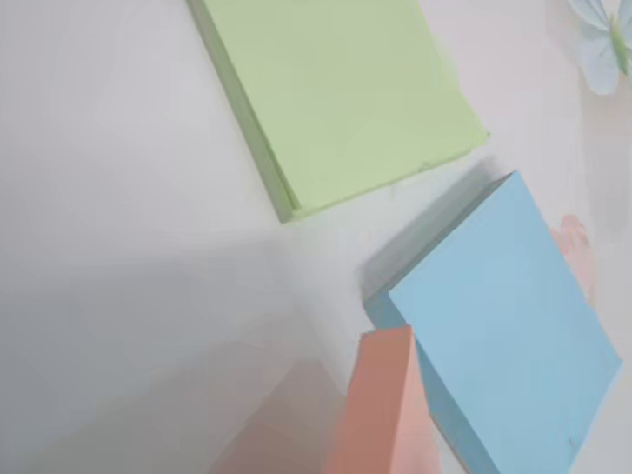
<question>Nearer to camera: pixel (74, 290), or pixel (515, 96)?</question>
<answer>Pixel (74, 290).</answer>
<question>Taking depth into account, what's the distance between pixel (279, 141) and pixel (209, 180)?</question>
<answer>0.8 in.</answer>
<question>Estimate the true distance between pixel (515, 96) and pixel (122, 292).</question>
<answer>6.5 in.</answer>
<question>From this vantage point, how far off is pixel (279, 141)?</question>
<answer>5.9 in.</answer>
